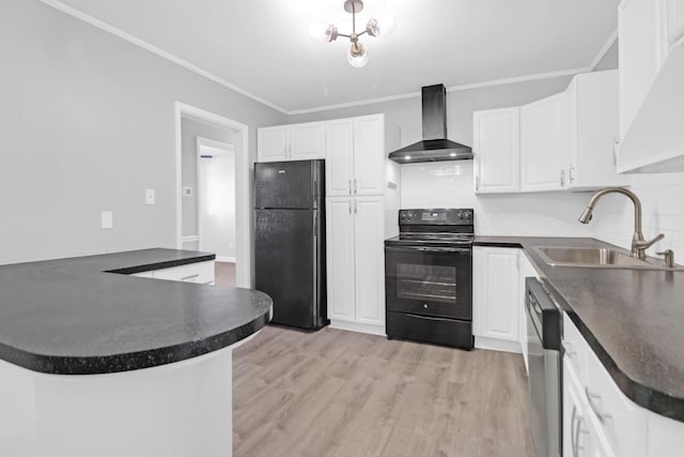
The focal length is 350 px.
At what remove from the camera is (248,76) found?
128 inches

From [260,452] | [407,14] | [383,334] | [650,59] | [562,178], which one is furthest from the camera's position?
[383,334]

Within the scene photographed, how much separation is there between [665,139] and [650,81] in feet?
0.75

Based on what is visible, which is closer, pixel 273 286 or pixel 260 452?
pixel 260 452

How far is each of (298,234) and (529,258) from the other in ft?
6.75

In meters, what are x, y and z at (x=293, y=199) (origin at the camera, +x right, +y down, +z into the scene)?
(-0.48, -0.29, 3.43)

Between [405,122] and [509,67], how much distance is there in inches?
42.9

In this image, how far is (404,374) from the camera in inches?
99.1

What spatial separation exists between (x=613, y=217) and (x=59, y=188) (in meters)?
3.72

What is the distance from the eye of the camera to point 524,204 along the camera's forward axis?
3303 mm

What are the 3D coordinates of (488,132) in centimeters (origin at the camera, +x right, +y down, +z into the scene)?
(132, -87, 311)

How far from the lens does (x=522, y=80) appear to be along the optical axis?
330cm

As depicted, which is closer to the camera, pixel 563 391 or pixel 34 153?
pixel 563 391

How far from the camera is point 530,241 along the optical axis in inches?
114

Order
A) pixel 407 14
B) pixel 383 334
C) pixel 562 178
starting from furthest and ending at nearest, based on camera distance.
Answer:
pixel 383 334 → pixel 562 178 → pixel 407 14

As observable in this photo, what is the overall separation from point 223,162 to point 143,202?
5.77 metres

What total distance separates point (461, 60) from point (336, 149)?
1348 millimetres

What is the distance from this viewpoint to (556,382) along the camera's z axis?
1146 mm

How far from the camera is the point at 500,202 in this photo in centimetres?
339

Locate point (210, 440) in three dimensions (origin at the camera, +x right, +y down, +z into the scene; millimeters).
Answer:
(-370, 594, 968)

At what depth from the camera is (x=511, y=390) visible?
89.6 inches

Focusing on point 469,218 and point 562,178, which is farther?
point 469,218

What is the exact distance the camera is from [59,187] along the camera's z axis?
2.08 meters
